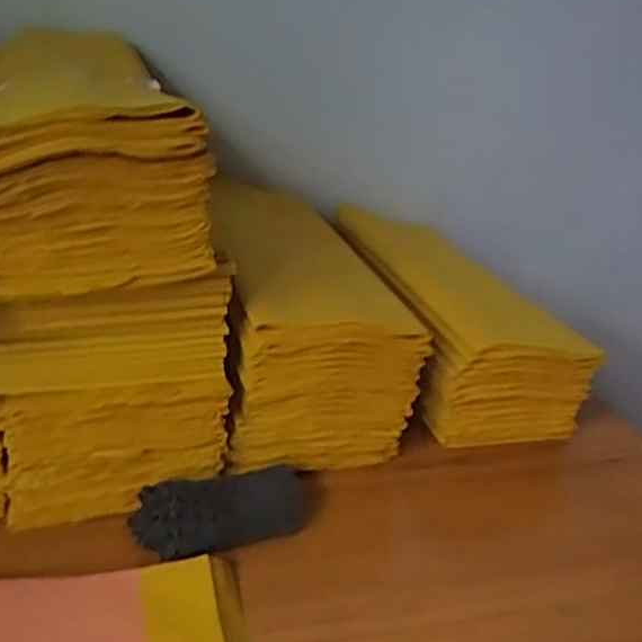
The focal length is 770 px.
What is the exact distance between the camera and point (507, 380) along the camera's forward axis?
59.7 cm

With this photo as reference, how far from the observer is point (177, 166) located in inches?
16.44

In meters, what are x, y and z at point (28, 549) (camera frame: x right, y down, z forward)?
(-0.186, 0.145, 0.482)

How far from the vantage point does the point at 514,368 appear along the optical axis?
592 mm

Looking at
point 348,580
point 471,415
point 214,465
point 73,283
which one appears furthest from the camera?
point 471,415

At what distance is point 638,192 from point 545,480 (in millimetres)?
374

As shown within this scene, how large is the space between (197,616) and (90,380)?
161 mm

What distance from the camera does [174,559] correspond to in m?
0.463

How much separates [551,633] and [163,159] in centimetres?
35.1

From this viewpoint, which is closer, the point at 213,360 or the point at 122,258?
the point at 122,258

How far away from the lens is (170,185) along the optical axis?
42.6 centimetres

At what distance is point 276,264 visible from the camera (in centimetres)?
61.9

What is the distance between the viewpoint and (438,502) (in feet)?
1.833

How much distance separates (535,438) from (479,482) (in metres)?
0.083

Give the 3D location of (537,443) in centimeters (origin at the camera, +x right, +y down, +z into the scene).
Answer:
(17.9, 10.1, 63.7)

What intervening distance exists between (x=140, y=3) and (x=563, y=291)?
613 mm

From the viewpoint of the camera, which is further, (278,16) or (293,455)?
(293,455)

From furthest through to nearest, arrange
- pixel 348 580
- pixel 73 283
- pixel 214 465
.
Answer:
pixel 214 465
pixel 348 580
pixel 73 283

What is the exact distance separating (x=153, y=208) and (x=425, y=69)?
174 millimetres

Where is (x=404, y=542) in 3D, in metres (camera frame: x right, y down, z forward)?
(0.057, 0.150, 0.519)

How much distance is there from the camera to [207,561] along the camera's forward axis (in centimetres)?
45.4

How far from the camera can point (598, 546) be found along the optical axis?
0.533 meters

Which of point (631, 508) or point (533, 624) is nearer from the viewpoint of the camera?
point (533, 624)
